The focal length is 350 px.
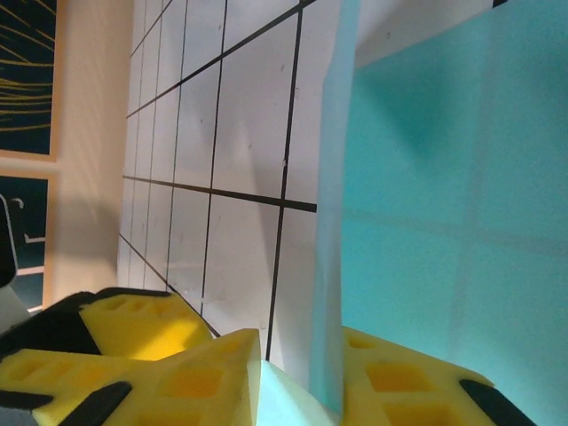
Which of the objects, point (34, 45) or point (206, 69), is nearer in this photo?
point (206, 69)

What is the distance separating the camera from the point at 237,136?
0.760ft

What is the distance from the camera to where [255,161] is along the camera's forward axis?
0.210 metres

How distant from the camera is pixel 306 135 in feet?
0.552

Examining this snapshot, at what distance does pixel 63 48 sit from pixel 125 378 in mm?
717

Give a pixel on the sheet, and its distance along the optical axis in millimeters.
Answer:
(444,177), 108 millimeters

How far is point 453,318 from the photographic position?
0.105 metres

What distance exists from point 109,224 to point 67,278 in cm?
12.2

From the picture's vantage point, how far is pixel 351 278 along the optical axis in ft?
0.462

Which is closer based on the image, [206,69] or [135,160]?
[206,69]

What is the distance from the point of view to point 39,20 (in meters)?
0.581

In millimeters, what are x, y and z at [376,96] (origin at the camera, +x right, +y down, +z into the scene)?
(35, -46, 132)

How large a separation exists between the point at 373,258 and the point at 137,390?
93 mm

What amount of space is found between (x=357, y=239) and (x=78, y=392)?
106 mm

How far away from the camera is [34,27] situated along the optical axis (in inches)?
22.77

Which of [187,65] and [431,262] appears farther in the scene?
[187,65]

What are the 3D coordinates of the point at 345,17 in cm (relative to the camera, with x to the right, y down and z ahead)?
(2.6, -8.5, 14.8)

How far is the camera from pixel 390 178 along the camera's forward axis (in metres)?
0.126
